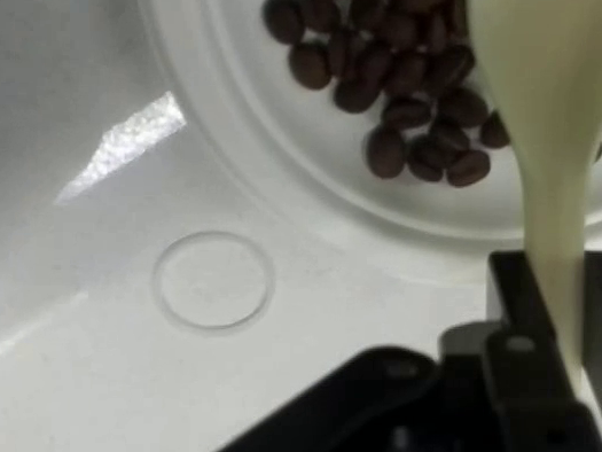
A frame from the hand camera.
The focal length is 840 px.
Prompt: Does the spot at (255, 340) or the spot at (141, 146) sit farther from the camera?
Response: The spot at (255, 340).

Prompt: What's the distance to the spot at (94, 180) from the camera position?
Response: About 0.191 m.

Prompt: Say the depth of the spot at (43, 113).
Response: About 0.182 m.

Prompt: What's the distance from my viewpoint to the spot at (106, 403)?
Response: About 0.225 m.

